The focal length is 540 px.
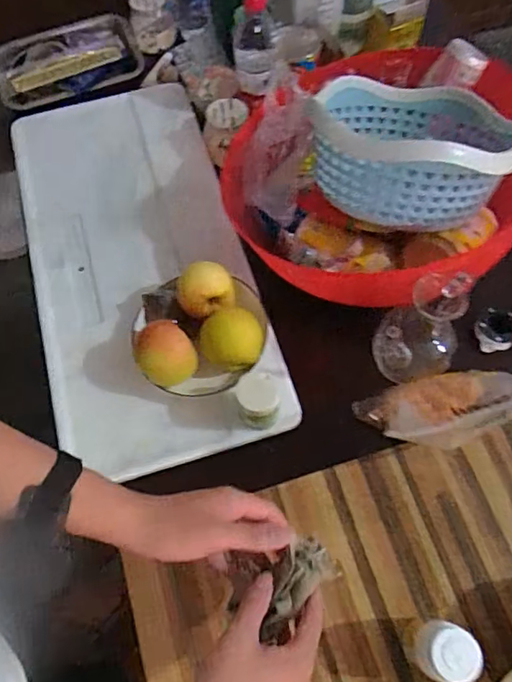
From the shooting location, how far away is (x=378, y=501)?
0.640 meters

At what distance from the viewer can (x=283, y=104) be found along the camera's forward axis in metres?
0.738

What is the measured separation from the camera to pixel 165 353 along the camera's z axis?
0.612m

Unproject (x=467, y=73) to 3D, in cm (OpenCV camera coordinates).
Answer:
(28.1, -35.5, 72.2)

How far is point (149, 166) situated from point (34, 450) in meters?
0.581

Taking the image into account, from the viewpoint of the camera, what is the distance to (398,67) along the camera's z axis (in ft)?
2.632

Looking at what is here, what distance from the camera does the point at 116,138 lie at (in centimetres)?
87.6

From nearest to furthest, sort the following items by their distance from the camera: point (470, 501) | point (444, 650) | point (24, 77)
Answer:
point (444, 650), point (470, 501), point (24, 77)

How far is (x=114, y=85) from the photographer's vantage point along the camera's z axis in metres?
0.931

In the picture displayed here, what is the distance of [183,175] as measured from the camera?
84.4 centimetres

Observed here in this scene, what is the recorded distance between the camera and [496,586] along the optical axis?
596 millimetres

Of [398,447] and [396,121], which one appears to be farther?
[396,121]

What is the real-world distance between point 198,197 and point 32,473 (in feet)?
1.753

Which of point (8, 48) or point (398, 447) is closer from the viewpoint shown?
point (398, 447)

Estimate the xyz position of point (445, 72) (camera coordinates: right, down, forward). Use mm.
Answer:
(261, -369, 749)

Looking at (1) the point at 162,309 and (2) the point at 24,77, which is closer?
(1) the point at 162,309

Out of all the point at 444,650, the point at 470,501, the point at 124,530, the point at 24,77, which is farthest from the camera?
the point at 24,77

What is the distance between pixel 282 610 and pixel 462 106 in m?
0.652

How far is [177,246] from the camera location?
0.794 metres

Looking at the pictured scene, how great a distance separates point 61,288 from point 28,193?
0.185 meters

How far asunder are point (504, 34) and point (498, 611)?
2108 millimetres

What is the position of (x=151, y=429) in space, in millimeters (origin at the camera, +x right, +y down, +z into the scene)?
(-131, 111, 671)

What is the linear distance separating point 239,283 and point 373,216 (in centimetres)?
18.4
